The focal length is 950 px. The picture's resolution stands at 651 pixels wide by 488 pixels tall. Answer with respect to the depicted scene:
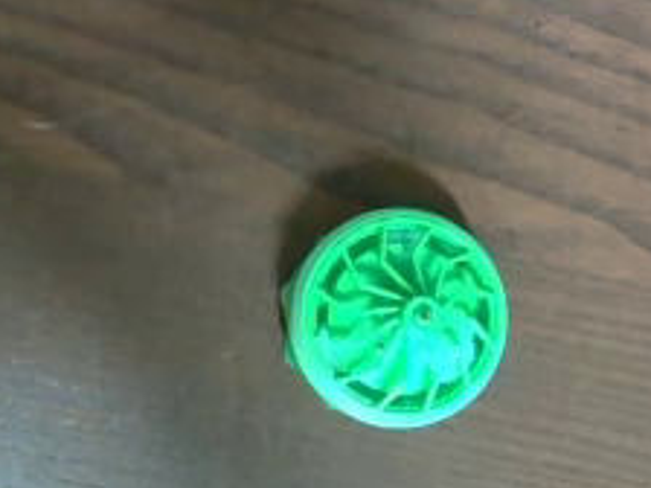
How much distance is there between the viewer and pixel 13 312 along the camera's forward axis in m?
0.23

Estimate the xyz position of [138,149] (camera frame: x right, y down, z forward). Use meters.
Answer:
(-0.049, -0.024, 0.243)

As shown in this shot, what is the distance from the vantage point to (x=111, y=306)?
23.7 centimetres

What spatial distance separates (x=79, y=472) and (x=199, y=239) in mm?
67

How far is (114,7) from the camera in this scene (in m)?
0.24

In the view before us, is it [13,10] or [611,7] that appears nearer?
[13,10]

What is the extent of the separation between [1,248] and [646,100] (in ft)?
0.58

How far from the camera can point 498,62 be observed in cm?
27.2

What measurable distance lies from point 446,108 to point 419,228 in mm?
45

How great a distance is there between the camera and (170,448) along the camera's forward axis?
237mm

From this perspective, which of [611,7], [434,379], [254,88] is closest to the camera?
[434,379]

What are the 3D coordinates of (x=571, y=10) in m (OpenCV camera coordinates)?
(0.062, -0.061, 0.279)

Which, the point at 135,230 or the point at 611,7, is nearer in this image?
the point at 135,230

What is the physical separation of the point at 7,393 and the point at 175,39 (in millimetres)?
101

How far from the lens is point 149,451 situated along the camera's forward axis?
9.29 inches

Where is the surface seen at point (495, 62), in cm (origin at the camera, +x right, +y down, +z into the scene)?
(4.2, -4.7, 27.2)

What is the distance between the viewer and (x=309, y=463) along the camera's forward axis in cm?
24.7

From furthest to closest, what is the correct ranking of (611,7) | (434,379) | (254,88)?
(611,7) → (254,88) → (434,379)

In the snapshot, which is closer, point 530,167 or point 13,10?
point 13,10

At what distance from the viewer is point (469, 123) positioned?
26.8 centimetres

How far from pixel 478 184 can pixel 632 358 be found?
0.06m

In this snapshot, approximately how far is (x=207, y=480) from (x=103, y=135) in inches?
3.67

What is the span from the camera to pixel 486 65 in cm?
27.1
